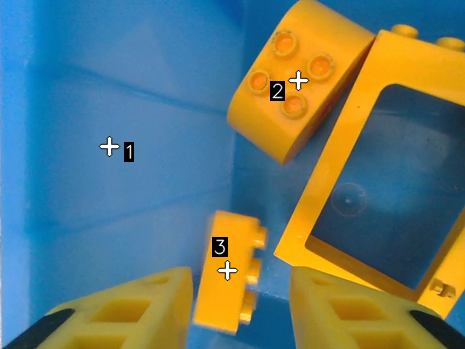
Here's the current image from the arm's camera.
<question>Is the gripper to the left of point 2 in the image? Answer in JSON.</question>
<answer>{"estimate": true}</answer>
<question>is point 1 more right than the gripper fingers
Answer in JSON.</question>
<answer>{"estimate": false}</answer>
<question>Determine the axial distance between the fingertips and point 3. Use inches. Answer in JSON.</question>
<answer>{"estimate_in": 1}</answer>
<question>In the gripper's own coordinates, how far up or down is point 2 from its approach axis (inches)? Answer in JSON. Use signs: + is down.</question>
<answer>{"down_in": -2}</answer>
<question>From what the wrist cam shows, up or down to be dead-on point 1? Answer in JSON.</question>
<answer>{"estimate": "up"}</answer>
